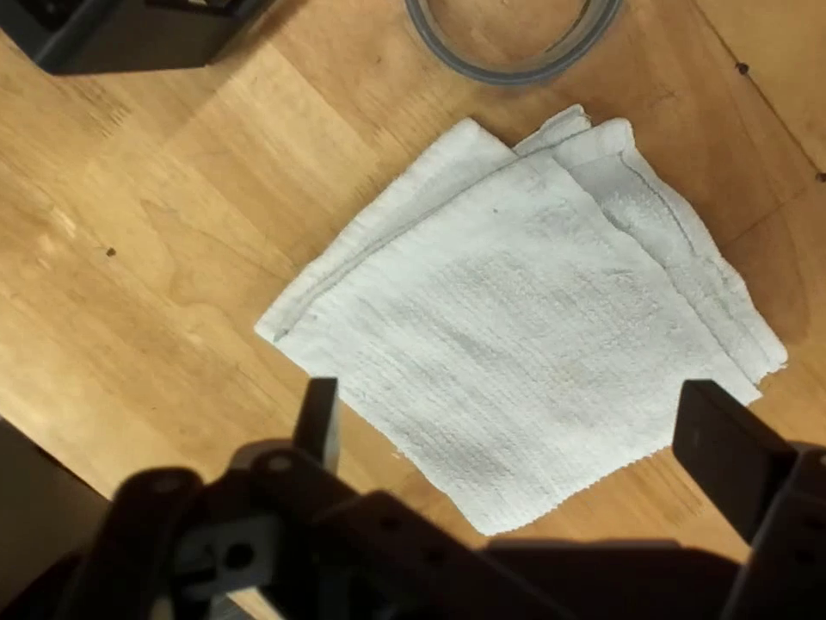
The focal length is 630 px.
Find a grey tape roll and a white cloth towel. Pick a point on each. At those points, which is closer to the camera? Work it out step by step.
Grey tape roll: pixel (546, 65), depth ≈ 27.6 cm
White cloth towel: pixel (512, 308), depth ≈ 34.9 cm
Depths: 27.6 < 34.9
Answer: grey tape roll
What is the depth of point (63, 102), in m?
0.335
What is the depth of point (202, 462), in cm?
42.2
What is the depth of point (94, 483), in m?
0.440
